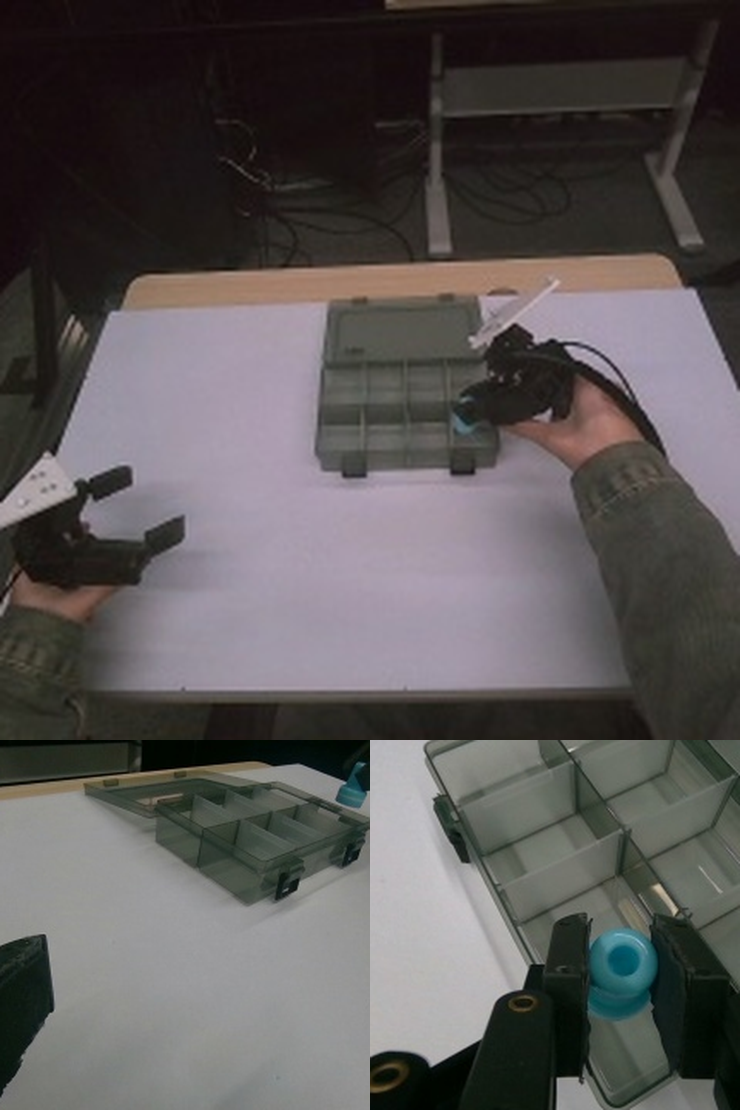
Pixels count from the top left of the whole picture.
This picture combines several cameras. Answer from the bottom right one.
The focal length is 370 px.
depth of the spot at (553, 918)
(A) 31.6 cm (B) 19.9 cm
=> B
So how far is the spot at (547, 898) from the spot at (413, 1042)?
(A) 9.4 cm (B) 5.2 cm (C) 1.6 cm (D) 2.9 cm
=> A
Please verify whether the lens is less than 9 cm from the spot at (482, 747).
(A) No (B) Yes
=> A
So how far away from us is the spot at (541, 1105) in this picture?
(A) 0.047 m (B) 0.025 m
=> A
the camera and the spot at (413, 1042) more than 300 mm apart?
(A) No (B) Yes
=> A
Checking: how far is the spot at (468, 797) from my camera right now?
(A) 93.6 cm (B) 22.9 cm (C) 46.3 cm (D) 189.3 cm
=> B
